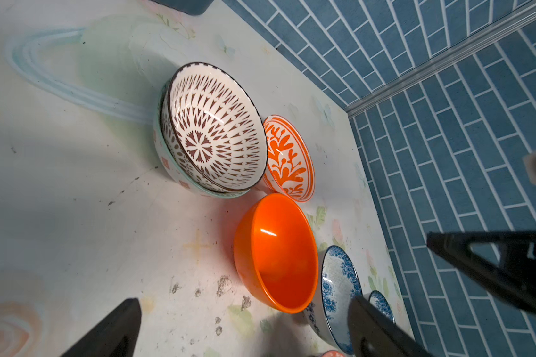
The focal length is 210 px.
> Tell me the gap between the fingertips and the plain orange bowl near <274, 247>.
17.9 cm.
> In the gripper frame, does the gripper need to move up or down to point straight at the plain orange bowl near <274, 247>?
Down.
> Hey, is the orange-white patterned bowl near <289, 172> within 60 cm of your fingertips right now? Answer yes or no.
Yes.
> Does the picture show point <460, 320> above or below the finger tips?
Below.
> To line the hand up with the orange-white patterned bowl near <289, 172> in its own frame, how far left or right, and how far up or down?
6.6 cm right; 4.4 cm down.
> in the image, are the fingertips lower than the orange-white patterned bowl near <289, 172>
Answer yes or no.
Yes.
